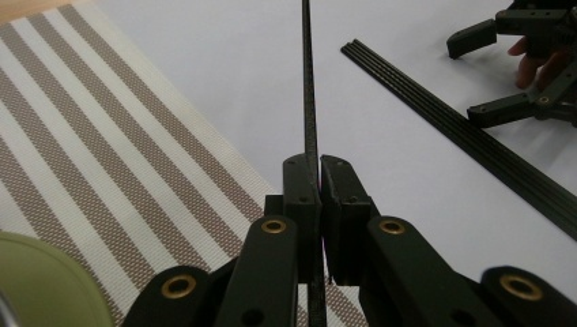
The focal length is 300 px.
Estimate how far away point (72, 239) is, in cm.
16.1
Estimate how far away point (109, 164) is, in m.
0.18
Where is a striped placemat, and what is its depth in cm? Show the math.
Location: (128, 187)
Edge pixels: (22, 234), (172, 87)
Size in pixels = sqrt((172 - 22)^2 + (234 - 87)^2) = 210 px
True size ≈ 12.6 cm
Depth = focal length * true size / size in pixels = 300 * 12.6 / 210 = 18.0 cm
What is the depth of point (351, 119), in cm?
23.3
